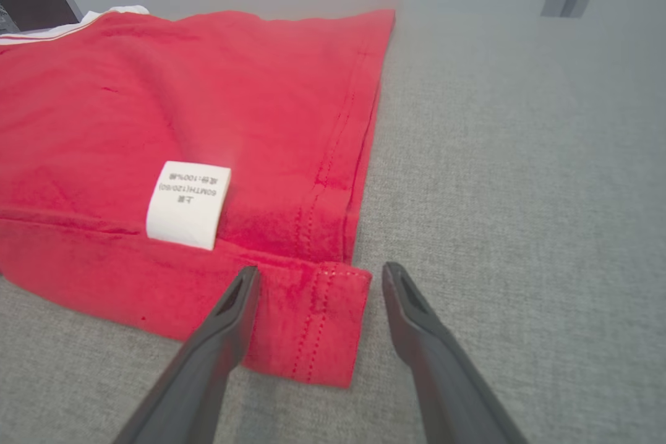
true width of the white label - 27 millimeters
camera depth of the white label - 109 millimeters
